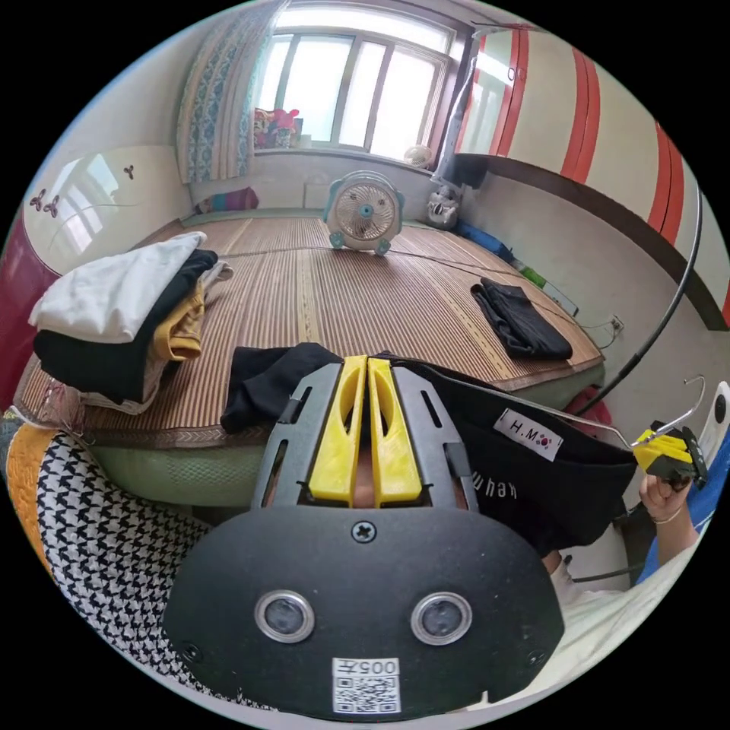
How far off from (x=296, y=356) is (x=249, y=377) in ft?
0.327

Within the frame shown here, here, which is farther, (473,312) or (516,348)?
(473,312)

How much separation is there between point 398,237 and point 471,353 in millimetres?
1004

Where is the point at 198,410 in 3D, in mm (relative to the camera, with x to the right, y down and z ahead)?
(-309, 76, 313)

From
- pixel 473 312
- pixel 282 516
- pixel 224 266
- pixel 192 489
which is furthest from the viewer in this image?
pixel 473 312

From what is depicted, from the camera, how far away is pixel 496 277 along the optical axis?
41.35 inches

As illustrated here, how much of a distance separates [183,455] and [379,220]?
101.6 cm

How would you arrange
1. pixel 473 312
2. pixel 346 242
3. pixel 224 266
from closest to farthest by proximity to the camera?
pixel 224 266, pixel 473 312, pixel 346 242

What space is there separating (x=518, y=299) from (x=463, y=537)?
0.995 m

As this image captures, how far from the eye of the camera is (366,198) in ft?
2.400

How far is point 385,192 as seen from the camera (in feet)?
2.393

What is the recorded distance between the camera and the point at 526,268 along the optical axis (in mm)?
1379

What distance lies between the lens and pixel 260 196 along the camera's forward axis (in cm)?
133.0

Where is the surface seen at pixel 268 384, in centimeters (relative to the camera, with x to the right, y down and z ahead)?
(-17.7, 2.8, 35.9)

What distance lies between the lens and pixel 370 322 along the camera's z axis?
0.543 m

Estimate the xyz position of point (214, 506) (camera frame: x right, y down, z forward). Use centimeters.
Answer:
(-28.0, 25.2, 28.2)

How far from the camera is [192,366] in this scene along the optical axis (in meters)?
0.362

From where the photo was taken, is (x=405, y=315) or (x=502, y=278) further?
(x=502, y=278)

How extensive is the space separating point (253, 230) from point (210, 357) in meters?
1.034

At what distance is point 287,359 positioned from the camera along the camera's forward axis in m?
0.403

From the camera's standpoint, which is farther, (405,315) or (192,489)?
(405,315)

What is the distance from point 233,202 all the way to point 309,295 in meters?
1.698

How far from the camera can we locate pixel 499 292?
2.391 ft
